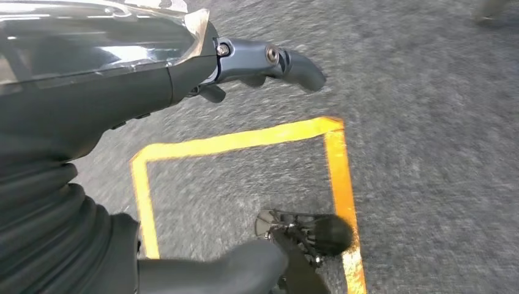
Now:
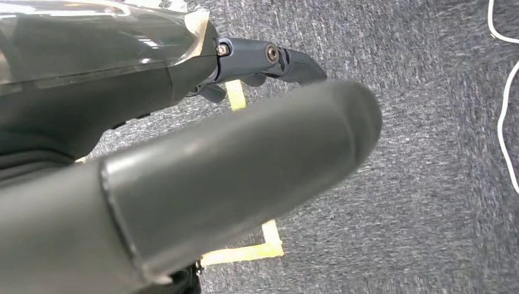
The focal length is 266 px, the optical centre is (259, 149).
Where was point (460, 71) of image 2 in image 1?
out of view
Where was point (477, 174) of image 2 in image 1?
out of view
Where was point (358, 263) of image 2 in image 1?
out of view
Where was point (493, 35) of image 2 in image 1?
out of view
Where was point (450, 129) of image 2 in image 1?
out of view
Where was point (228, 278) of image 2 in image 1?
out of view
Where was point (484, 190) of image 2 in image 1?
out of view
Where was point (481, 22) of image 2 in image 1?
out of view
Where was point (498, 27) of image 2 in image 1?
out of view
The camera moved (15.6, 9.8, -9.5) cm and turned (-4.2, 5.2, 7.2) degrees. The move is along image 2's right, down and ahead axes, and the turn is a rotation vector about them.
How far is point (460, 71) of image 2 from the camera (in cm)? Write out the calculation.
Same point in image 1: out of view, so can't triangulate
Estimated depth: about 43.8 cm
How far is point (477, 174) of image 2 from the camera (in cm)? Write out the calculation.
Same point in image 1: out of view, so can't triangulate
Estimated depth: about 45.9 cm
